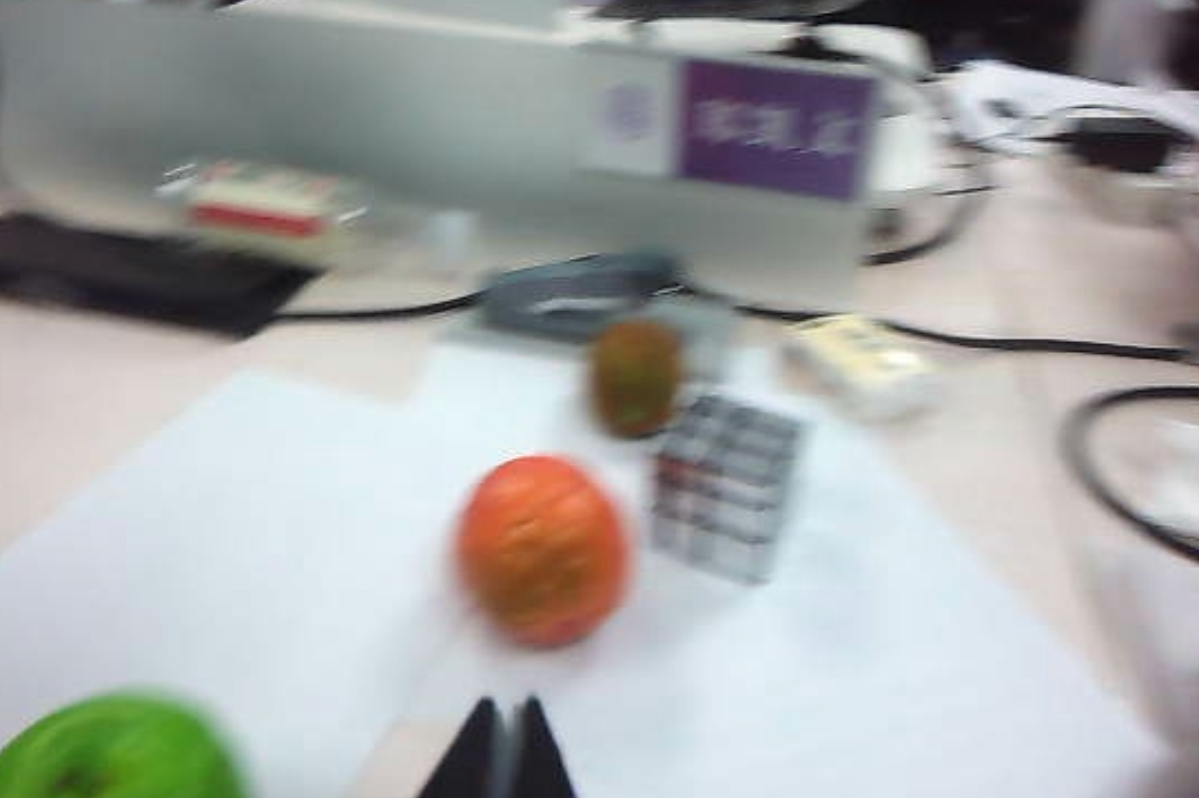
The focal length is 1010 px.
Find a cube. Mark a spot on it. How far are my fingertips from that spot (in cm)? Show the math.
Where the fingertips would meet: pixel (506, 712), depth ≈ 9.6 cm
Cube: pixel (728, 455), depth ≈ 45.0 cm
Ahead = object depth - fingertip depth = 45.0 - 9.6 = 35.4 cm
Right of the fingertips ≈ 6.6 cm
Down from the fingertips ≈ 2.3 cm
Distance = sqrt(ahead^2 + right^2 + down^2) = sqrt(35.4^2 + 6.6^2 + 2.3^2) = 36.1 cm
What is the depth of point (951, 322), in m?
0.682
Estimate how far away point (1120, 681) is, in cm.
42.1
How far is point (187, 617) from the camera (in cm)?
43.1
